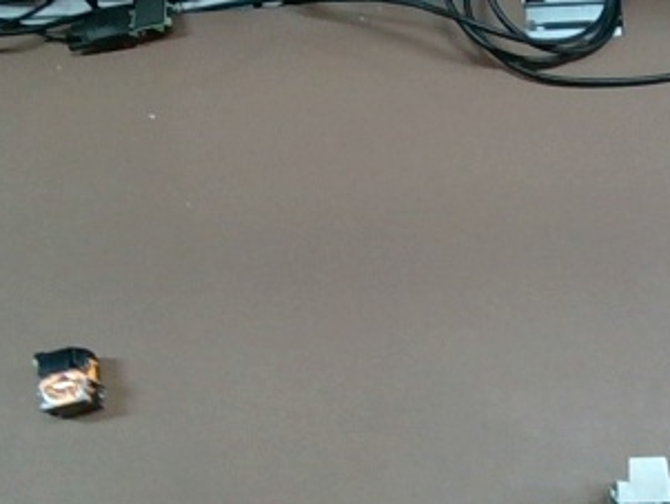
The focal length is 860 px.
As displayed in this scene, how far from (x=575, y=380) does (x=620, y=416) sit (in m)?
0.04

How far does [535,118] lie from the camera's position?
2.138 feet

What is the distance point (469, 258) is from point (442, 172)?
0.07 metres

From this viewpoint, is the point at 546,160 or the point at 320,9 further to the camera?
the point at 320,9

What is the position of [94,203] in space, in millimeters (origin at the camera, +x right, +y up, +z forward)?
(-186, 38, 709)

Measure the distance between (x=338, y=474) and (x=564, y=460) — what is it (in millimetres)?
151

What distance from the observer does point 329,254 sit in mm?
646

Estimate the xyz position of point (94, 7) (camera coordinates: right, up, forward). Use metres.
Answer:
(-0.203, 0.209, 0.771)

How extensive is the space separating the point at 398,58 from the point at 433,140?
83mm

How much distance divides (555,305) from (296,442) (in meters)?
0.20

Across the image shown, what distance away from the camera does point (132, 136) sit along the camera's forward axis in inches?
28.57

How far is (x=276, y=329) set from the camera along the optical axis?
0.63 m

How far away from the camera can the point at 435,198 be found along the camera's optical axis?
645 mm

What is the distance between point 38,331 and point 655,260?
45.7 centimetres

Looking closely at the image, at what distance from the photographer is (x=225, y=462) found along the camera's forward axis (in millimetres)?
603

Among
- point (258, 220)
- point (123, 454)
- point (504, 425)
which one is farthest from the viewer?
point (258, 220)

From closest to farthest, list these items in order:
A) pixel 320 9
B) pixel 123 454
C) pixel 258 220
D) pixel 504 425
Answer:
pixel 504 425, pixel 123 454, pixel 258 220, pixel 320 9

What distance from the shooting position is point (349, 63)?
27.84 inches

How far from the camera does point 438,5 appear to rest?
711 mm

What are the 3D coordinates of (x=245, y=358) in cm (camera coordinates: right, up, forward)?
(-6.2, -7.6, 63.0)

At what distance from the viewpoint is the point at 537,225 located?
24.32 inches

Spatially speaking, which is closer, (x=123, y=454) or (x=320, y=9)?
(x=123, y=454)

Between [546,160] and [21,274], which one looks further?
[21,274]
